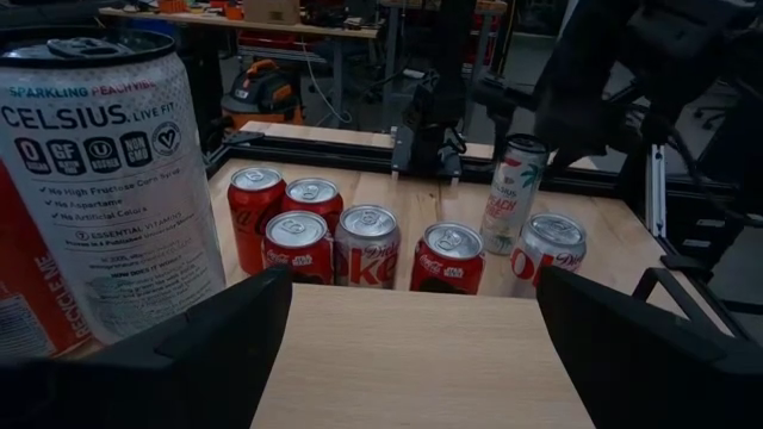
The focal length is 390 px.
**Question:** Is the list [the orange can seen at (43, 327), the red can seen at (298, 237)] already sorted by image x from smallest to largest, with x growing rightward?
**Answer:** yes

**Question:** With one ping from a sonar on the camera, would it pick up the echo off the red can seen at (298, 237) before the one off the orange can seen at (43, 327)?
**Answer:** no

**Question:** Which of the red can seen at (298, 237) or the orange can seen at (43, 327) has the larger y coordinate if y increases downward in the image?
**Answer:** the orange can

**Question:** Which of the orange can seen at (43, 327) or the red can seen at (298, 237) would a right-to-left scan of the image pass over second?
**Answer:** the orange can

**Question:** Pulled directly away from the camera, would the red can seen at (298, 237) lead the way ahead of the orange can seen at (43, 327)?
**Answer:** yes

